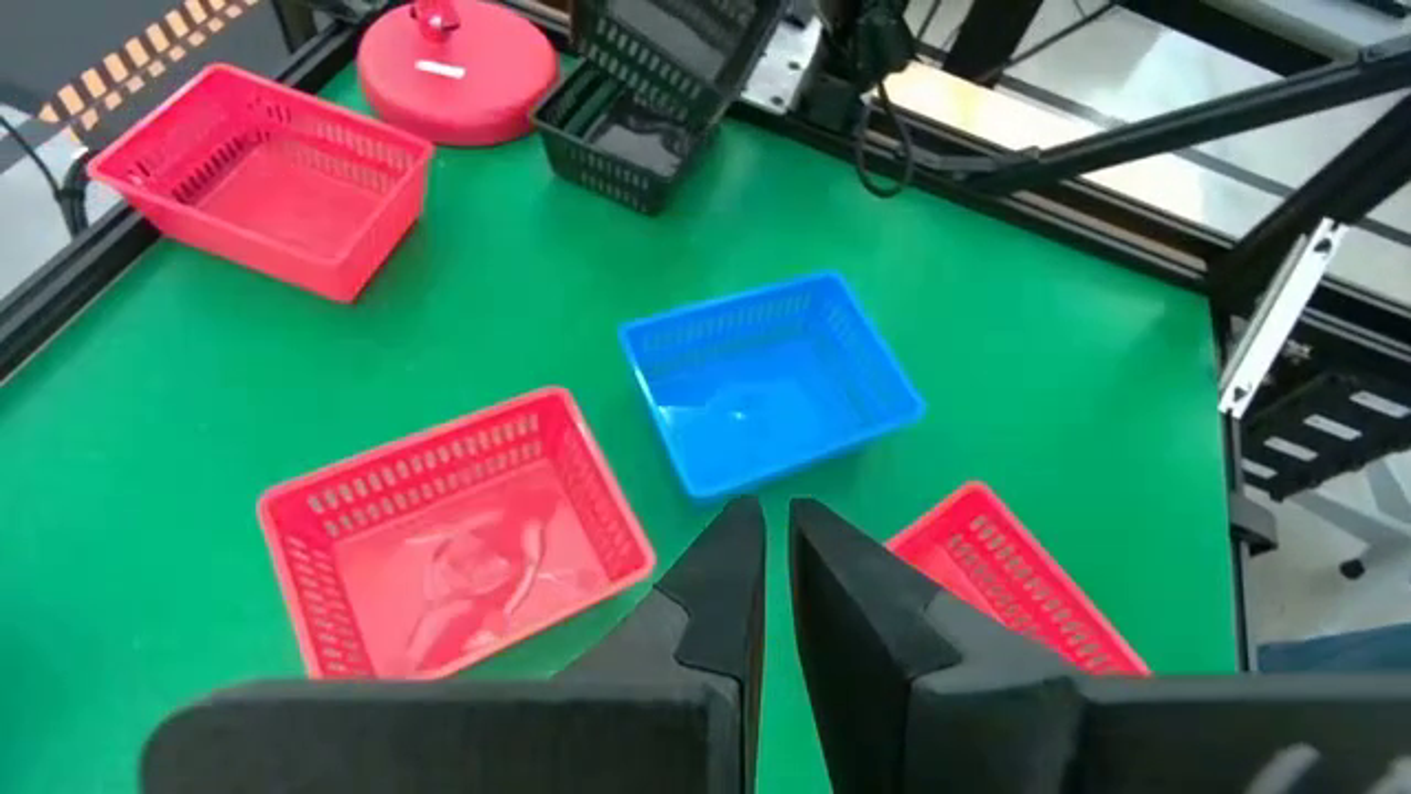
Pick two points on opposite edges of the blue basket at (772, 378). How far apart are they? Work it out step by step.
True size ≈ 14.4 cm
Edge pixels: (656, 418), (876, 332)
Apparent size = √((876 - 656)² + (418 - 332)²) = 236 px
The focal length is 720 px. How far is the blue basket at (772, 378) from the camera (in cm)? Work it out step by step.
Distance from the camera = focal length · true size / apparent size = 720 · 14.4 / 236 = 43.9 cm
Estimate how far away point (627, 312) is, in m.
0.480
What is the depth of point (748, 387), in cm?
46.5
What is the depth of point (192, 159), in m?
0.444
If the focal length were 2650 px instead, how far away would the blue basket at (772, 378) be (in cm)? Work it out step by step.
Distance from the camera = focal length · true size / apparent size = 2650 · 14.4 / 236 = 161.7 cm
